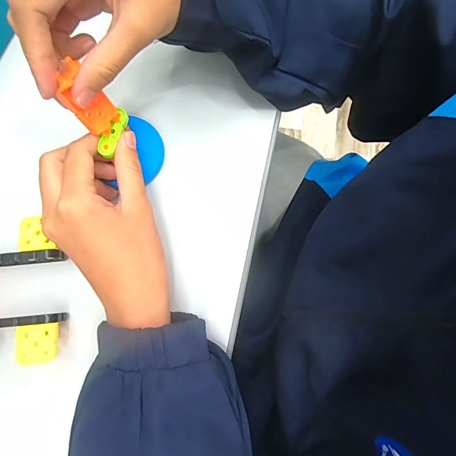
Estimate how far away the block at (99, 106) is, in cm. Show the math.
Edge pixels: (57, 71), (107, 132)
Real span ≈ 5.0 cm
Span in pixels = √((107 - 57)² + (132 - 71)²) = 79 px
Focal length ≈ 330 px
Depth = focal length · real span / span in pixels = 330 · 5.0 / 79 = 20.9 cm
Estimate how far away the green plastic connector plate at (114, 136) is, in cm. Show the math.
Edge pixels: (123, 108), (102, 156)
Real span ≈ 3.8 cm
Span in pixels = √((123 - 102)² + (156 - 108)²) = 52 px
Depth = focal length · real span / span in pixels = 330 · 3.8 / 52 = 24.1 cm
